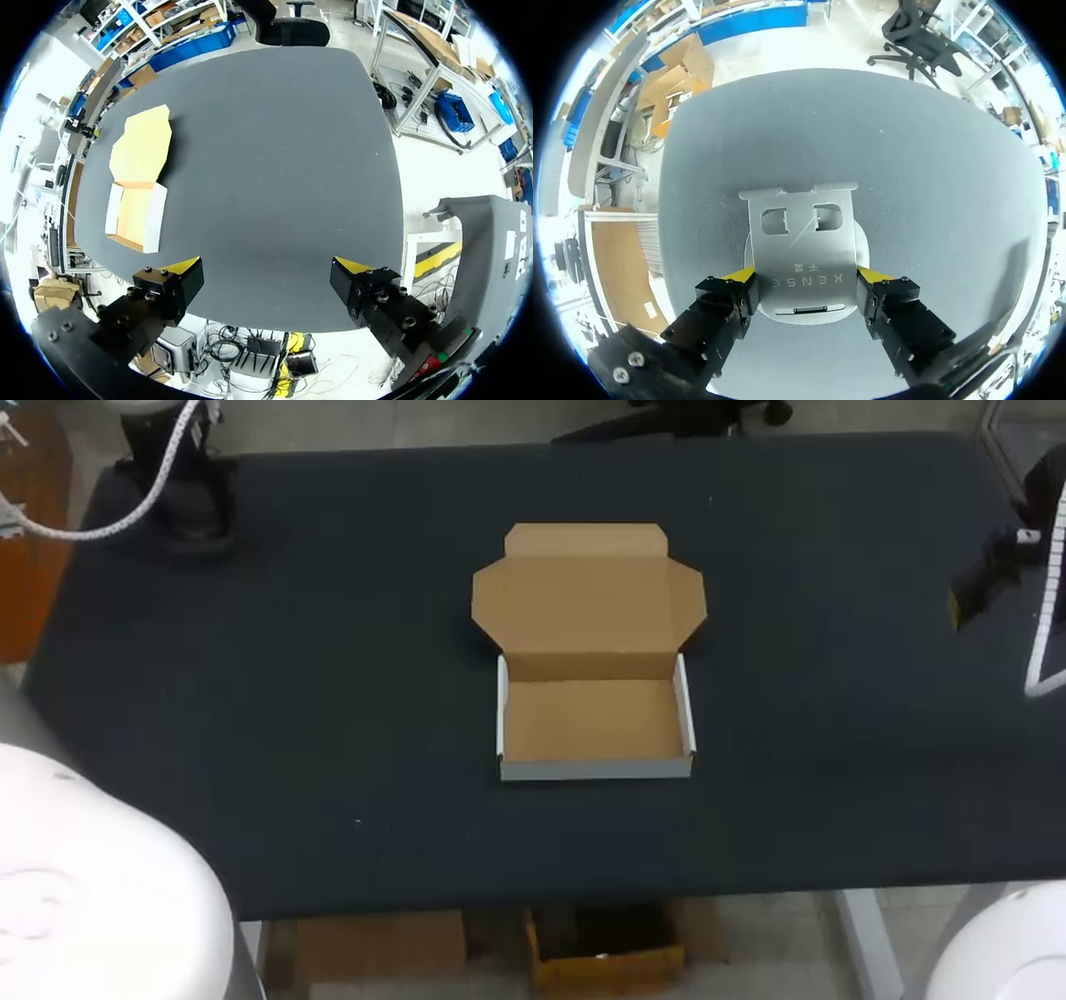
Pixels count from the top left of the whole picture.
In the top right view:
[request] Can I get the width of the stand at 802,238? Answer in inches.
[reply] 2.5 inches.
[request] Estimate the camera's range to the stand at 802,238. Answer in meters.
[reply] 0.102 meters.
